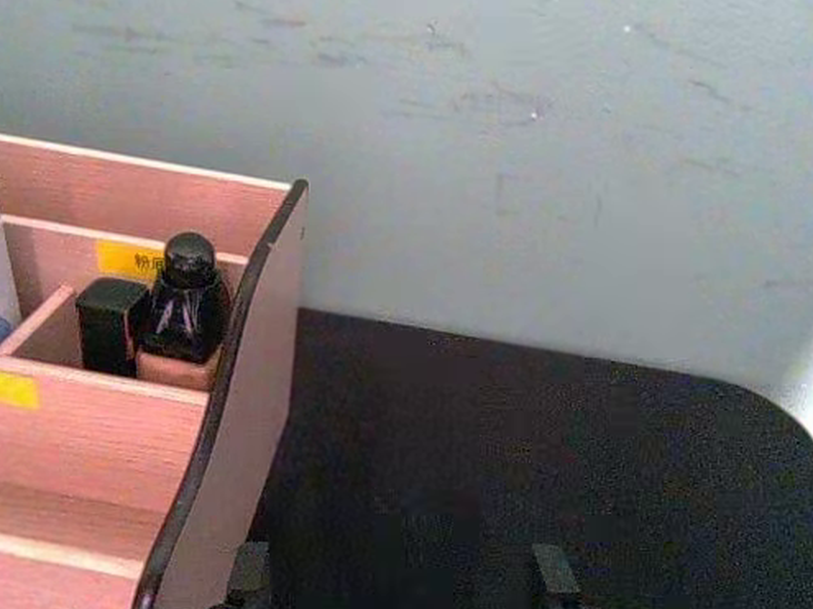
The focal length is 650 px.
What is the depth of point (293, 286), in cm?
30.4
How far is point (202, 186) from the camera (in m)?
0.286
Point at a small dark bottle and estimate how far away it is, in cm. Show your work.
Pixel: (189, 293)
Edge pixels: (178, 359), (204, 239)
Size in the image = √((204 − 178)² + (359 − 239)²) = 123 px
Real size ≈ 4.2 cm
Distance = focal length × real size ÷ size in the image = 650 × 4.2 ÷ 123 = 22.2 cm
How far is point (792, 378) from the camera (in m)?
0.455
